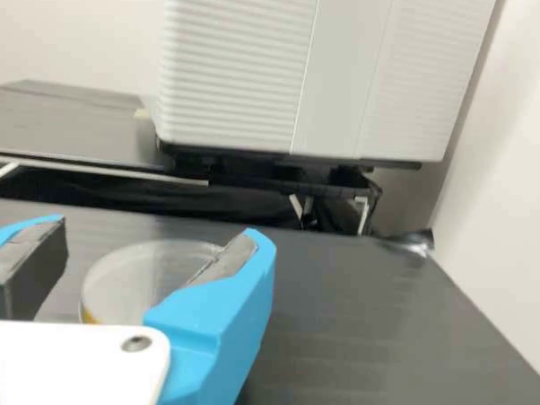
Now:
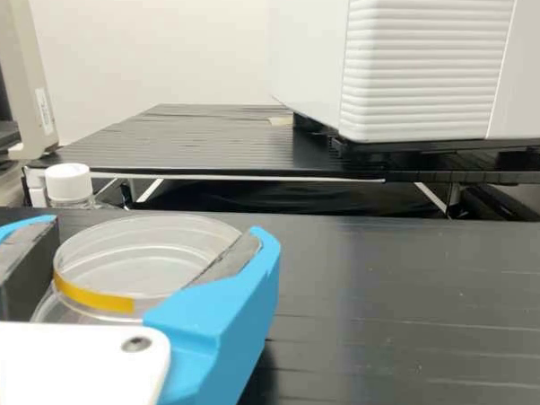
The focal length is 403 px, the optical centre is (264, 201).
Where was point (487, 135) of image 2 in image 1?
[291, 150]
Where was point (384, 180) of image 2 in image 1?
[208, 183]
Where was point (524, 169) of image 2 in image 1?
[336, 185]
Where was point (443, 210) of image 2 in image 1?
[299, 218]
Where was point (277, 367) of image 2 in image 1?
out of view
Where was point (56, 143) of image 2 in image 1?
out of view
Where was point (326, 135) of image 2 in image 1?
hidden
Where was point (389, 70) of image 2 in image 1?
[194, 76]
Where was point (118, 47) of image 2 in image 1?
out of view
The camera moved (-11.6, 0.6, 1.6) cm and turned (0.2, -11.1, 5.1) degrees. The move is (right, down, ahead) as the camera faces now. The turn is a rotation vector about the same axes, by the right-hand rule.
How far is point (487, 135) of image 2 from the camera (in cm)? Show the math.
Same point in image 1: (291, 150)
Lens distortion: small
Without the rotation = (291, 150) rotated by (-0.2, 11.1, -5.1) degrees = (367, 144)
Disparity in x = 367 - 487 = -120 px
Pixels from centre = 367 - 264 = 103 px
Depth = (focal length · move right - pixels from centre · move ahead) / disparity = (403 · (-11.6) - 103 · 1.6) / (-120) = (-4674.8 - 164.8) / (-120) = -4839.6 / (-120) = 40.3 cm
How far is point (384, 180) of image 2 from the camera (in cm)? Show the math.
Same point in image 1: (208, 183)
Lens distortion: small
Without the rotation = (208, 183) rotated by (-0.2, 11.1, -5.1) degrees = (285, 186)
Disparity in x = 285 - 384 = -99 px
Pixels from centre = 285 - 264 = 21 px
Depth = (focal length · move right - pixels from centre · move ahead) / disparity = (403 · (-11.6) - 21 · 1.6) / (-99) = (-4674.8 - 33.6) / (-99) = -4708.4 / (-99) = 47.6 cm
